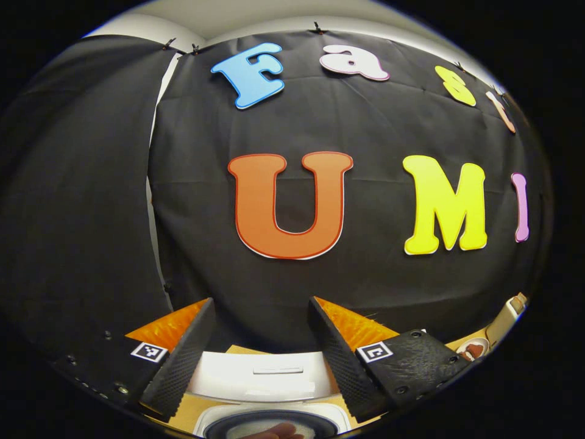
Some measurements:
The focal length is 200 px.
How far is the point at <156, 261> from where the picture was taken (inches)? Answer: Approximately 19 inches.
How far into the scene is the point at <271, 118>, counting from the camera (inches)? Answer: Approximately 18 inches.
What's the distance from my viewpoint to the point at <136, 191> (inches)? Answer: Approximately 16 inches.
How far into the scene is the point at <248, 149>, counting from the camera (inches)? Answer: Approximately 18 inches.
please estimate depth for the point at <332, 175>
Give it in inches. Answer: Approximately 17 inches.
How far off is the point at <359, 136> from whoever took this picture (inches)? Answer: Approximately 17 inches.
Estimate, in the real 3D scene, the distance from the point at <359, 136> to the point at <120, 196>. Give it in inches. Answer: Approximately 26 inches.
